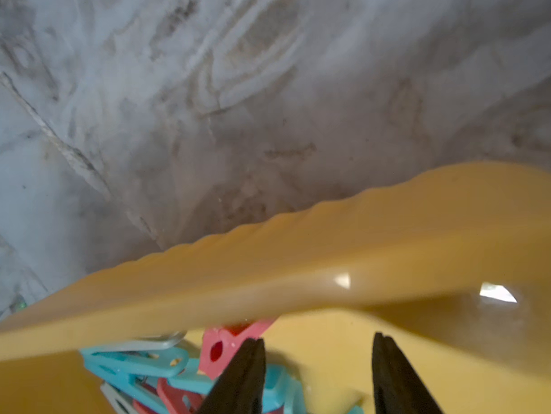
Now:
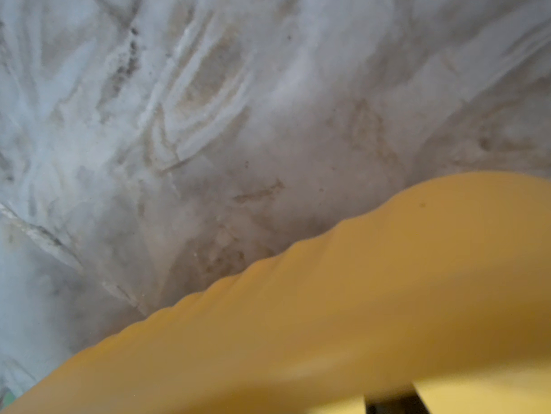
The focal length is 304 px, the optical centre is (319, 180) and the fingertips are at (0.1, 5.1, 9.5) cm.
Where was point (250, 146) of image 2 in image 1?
[290, 105]
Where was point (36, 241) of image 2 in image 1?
[70, 162]
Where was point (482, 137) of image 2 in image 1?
[515, 134]
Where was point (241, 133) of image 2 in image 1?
[283, 91]
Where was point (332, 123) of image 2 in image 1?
[373, 96]
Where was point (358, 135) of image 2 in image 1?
[396, 112]
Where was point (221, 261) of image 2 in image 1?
[243, 210]
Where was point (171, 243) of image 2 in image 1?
[199, 185]
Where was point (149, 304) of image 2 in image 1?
[168, 240]
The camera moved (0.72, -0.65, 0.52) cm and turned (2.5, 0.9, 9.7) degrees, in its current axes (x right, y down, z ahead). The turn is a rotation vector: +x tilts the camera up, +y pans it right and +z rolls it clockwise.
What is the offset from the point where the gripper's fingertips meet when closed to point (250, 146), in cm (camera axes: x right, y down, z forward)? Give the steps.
Same point in image 1: (290, 105)
Lens distortion: small
Without the rotation = (290, 105) rotated by (-2.5, -0.9, -9.7) degrees = (274, 125)
Parallax in x = 274 - 250 = 24 px
Pixels from centre = 274 - 319 = -45 px
Depth = (focal length × move right - pixels from centre × move ahead) / parallax = (304 × 0.72 - (-45) × 0.52) / 24 = (218.88 - (-23.4)) / 24 = 242.28 / 24 = 10.1 cm
Right of the camera = (x - centre x) × depth / focal length = (250 - 319) × 10.1 / 304 = -2.3 cm
Down from the camera = (y - centre y) × depth / focal length = (146 - 180) × 10.1 / 304 = -1.1 cm
From the fingertips = (right, down, depth) - fingertips = (-2.3, -1.1, 10.1) - (0.1, 5.1, 9.5) = (-2.4, -6.2, 0.6) cm
Would closing now pinch that exact spot? no
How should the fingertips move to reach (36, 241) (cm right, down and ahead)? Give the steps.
Same point in image 1: (70, 162)
Lens distortion: small
Without the rotation = (70, 162) rotated by (-2.5, -0.9, -9.7) degrees = (63, 218)
Parallax in x = 63 - 36 = 27 px
Pixels from centre = 63 - 319 = -256 px
Depth = (focal length × move right - pixels from centre × move ahead) / parallax = (304 × 0.72 - (-256) × 0.52) / 27 = (218.88 - (-133.12)) / 27 = 352 / 27 = 13.0 cm
Right of the camera ≈ -12.2 cm
Down from the camera ≈ 2.4 cm
From the fingertips = (right, down, depth) - fingertips = (-12.2, 2.4, 13.0) - (0.1, 5.1, 9.5) = (-12.3, -2.7, 3.5) cm
Would closing now pinch that exact spot? no
